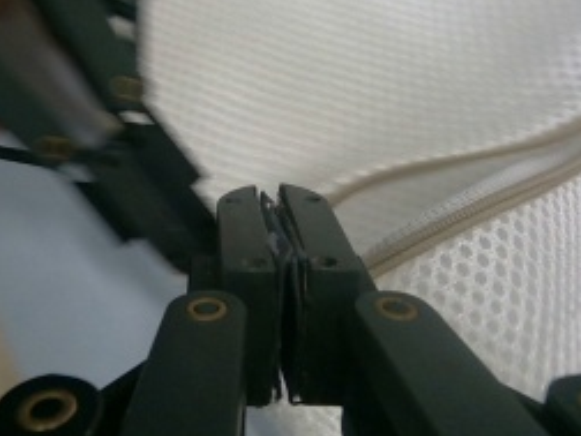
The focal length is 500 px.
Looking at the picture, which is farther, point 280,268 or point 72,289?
point 72,289

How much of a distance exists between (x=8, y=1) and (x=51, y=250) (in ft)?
0.229

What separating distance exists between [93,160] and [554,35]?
141 mm

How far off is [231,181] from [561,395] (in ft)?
0.317

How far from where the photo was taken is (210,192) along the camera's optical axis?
138 millimetres

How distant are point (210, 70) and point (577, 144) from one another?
106 millimetres

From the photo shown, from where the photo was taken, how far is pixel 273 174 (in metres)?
0.141

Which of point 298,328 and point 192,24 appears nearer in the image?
point 298,328

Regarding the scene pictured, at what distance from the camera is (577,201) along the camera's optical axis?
0.472ft

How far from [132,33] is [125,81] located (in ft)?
0.035

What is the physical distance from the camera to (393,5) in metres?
0.162

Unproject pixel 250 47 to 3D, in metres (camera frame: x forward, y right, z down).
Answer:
(0.154, -0.013, -0.053)

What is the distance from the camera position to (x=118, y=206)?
0.103 meters

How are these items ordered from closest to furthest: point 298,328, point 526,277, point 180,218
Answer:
1. point 298,328
2. point 180,218
3. point 526,277

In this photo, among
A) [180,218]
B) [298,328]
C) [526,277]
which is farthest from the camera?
[526,277]

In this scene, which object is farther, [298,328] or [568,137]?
[568,137]

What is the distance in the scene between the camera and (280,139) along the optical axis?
0.144 meters

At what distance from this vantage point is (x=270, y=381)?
81 millimetres

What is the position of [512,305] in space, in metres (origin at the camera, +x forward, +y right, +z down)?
(0.133, 0.055, 0.022)

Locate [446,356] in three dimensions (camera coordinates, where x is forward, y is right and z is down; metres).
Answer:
(0.063, 0.018, 0.016)

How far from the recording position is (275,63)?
0.152m

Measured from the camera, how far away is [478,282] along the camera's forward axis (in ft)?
0.440

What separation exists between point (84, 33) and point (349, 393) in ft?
0.266
